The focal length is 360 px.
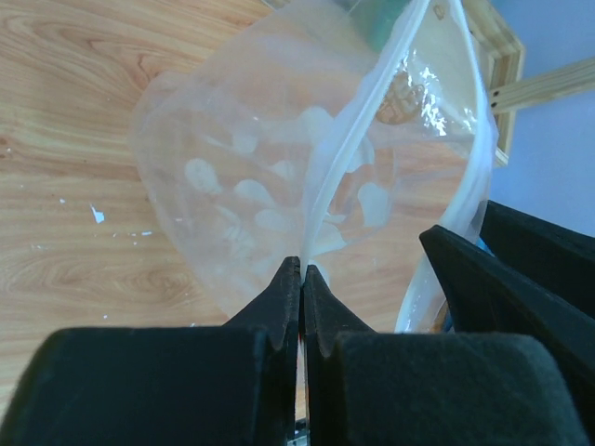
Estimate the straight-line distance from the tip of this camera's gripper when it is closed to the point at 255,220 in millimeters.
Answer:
219

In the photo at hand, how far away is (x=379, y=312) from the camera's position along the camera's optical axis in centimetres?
49.2

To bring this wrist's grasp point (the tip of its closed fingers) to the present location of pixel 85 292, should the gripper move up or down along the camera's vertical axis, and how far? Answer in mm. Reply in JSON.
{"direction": "down", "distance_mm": 37}

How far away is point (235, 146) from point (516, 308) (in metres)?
0.31

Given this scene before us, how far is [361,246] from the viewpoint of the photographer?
47.5 cm

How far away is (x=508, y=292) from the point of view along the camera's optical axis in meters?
0.11

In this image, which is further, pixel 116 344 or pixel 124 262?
pixel 124 262

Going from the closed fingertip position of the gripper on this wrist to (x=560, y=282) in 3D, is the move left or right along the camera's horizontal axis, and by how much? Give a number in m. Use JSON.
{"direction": "right", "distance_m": 0.095}

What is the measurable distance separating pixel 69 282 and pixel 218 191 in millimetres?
148

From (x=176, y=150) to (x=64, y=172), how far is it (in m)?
0.09

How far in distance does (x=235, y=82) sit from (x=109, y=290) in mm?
239

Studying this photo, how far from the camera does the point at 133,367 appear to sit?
0.03 m

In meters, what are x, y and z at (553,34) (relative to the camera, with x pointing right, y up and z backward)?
(0.445, 0.341, -0.638)

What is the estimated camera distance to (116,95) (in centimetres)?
31.9

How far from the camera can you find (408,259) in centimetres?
52.9

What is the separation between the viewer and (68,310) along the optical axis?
0.963ft

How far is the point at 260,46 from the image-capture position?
0.40m

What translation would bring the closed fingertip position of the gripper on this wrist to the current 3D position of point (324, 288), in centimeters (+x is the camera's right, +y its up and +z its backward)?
(0.8, -0.1, 3.5)

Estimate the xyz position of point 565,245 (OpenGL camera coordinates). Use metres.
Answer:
(0.093, -0.007, -0.127)

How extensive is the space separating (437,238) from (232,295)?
0.26 metres

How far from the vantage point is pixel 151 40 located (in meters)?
0.34

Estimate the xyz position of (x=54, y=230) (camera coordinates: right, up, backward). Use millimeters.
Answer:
(-201, -4, -290)

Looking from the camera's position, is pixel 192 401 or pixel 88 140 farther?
pixel 88 140

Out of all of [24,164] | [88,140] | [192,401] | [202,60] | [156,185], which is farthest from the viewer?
[202,60]

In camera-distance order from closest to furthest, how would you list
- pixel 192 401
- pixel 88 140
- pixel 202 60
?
1. pixel 192 401
2. pixel 88 140
3. pixel 202 60

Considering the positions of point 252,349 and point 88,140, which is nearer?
point 252,349

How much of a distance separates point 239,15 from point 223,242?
9.69 inches
